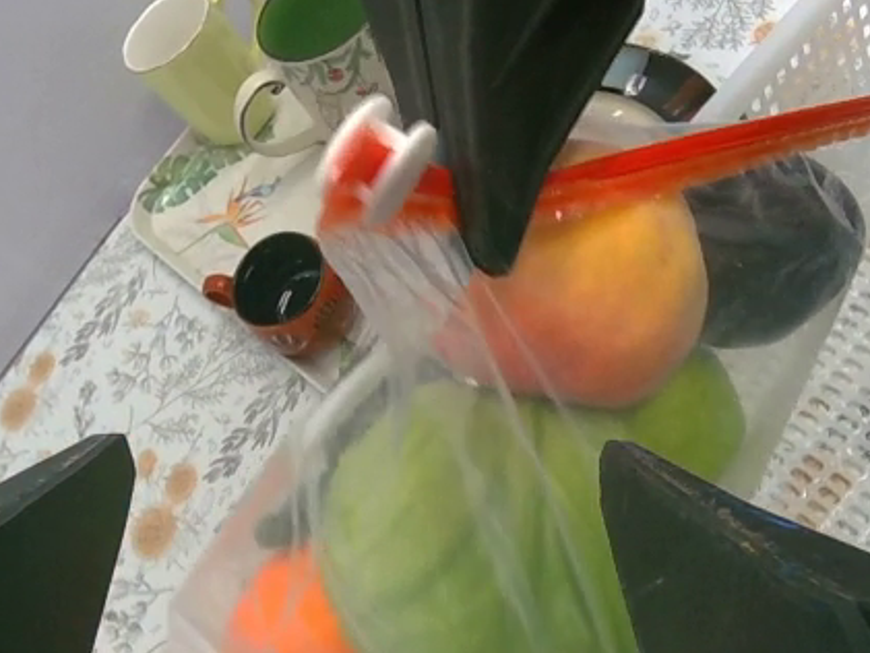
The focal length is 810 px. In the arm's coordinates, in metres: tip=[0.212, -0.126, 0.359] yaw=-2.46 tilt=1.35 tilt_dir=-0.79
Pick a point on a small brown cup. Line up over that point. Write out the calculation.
Small brown cup: at (284, 290)
Spot straight below the gripper: (621, 649)
Gap right in the image ≈ -0.204 m
Gap up in the image ≈ 0.250 m
Image right, in the arm's axes = (cos(yaw), sin(yaw)) = (cos(-2.46), sin(-2.46)) = (-0.777, -0.630)
Image up, in the arm's axes = (-sin(yaw), cos(yaw)) = (0.630, -0.777)
Move = gap right * image right + gap up * image up = -0.204 * (-0.777, -0.630) + 0.250 * (0.630, -0.777) = (0.316, -0.066) m
Goal = tip + move = (0.212, -0.126) + (0.316, -0.066) = (0.528, -0.192) m
Distance to move = sqrt(0.316^2 + (-0.066)^2) = 0.323 m
Lined up already (within 0.02 m)? 0.323 >= 0.02, so no
